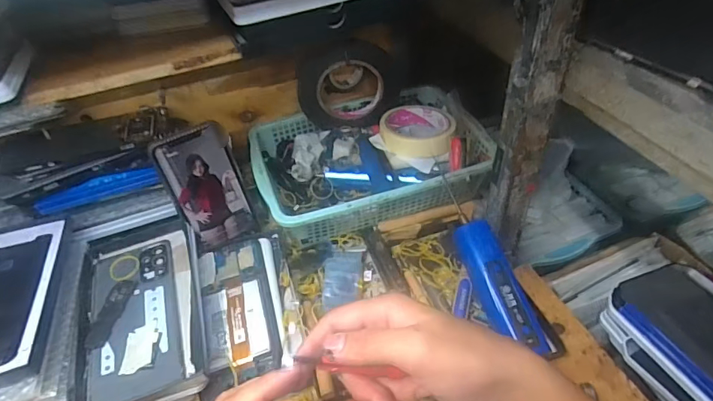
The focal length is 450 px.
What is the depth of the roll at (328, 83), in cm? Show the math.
Opposite edges: (297, 84), (400, 84)
Actual size across the line of sight ≈ 13.0 cm
Size in pixels = 400 - 297 = 103 px
Distance = focal length * actual size / size in pixels = 450 * 13.0 / 103 = 56.8 cm
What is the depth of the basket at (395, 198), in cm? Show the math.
Opposite edges: (258, 191), (485, 129)
Actual size across the line of sight ≈ 29.3 cm
Size in pixels = sqrt((485 - 258)^2 + (191 - 129)^2) = 235 px
Distance = focal length * actual size / size in pixels = 450 * 29.3 / 235 = 56.1 cm
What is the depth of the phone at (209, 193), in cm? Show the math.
Opposite edges: (183, 131), (228, 241)
Actual size across the line of sight ≈ 13.2 cm
Size in pixels = sqrt((228 - 183)^2 + (241 - 131)^2) = 119 px
Distance = focal length * actual size / size in pixels = 450 * 13.2 / 119 = 49.9 cm
